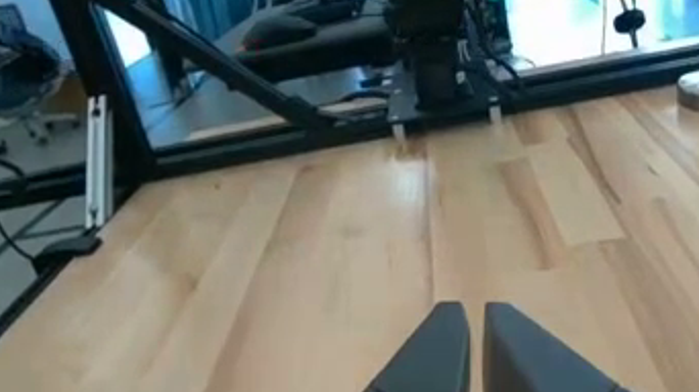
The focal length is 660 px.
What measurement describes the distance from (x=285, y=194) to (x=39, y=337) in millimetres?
245

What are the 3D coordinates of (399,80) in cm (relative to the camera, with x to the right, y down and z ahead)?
(6.3, -14.0, 81.1)

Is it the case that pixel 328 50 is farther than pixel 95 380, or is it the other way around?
pixel 328 50

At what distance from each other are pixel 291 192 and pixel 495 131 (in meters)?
0.219

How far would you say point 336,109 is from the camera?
2.729 feet

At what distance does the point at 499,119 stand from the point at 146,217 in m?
0.381

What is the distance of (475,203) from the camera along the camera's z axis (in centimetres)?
53.9

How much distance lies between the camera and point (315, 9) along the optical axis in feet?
3.661

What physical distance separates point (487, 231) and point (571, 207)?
6.8 cm

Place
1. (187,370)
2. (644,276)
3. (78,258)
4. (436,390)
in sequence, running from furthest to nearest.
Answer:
(78,258) > (187,370) > (644,276) > (436,390)

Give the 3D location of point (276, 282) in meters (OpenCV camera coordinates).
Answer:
(-0.052, 0.064, 0.495)

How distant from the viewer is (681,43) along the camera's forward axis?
75.4cm

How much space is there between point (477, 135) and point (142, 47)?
402 millimetres

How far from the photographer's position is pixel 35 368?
0.467 metres

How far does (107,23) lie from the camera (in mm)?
746

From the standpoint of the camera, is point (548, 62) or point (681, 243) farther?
point (548, 62)

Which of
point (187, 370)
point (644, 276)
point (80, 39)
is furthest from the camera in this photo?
point (80, 39)

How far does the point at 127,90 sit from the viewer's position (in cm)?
76.3

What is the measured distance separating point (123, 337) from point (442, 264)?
0.229 m

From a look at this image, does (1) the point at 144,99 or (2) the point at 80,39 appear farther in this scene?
(1) the point at 144,99

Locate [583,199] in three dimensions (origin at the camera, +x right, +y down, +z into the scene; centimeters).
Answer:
(18.2, 0.2, 50.1)

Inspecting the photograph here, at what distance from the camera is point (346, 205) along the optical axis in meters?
0.597

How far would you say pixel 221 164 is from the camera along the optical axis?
2.556 feet
